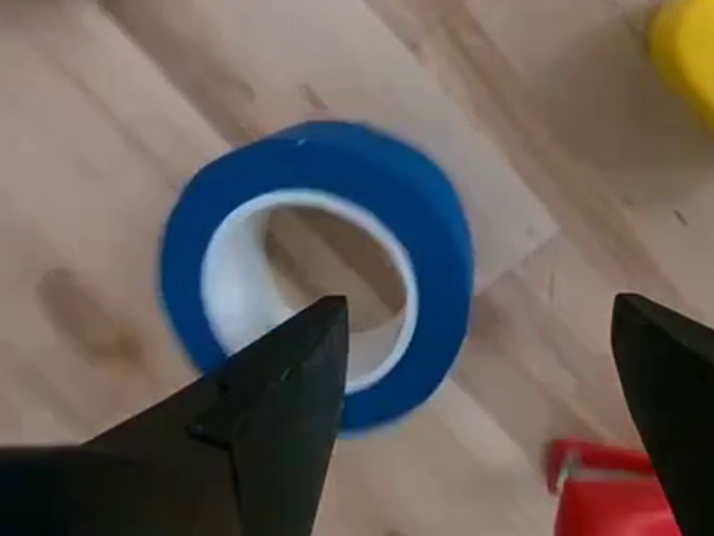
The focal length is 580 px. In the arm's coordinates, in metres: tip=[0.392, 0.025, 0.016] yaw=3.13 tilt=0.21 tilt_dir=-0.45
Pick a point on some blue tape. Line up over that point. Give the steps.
Blue tape: pixel (320, 275)
Spot straight below the gripper: (497, 269)
Offset right in the image ≈ -0.042 m
Offset up in the image ≈ -0.004 m
Image right, in the arm's axes = (cos(yaw), sin(yaw)) = (cos(3.13), sin(3.13)) = (-1.000, 0.012)
Image up, in the arm's axes = (-sin(yaw), cos(yaw)) = (-0.012, -1.000)
Move = offset right × image right + offset up × image up = -0.042 × (-1.000, 0.012) + (-0.004) × (-0.012, -1.000) = (0.042, 0.003) m
New position = tip + move = (0.392, 0.025) + (0.042, 0.003) = (0.434, 0.028) m
Length of the move = √(0.042² + 0.003²) = 0.042 m
Already lined up (within 0.02 m)? 0.042 ≥ 0.02, so no
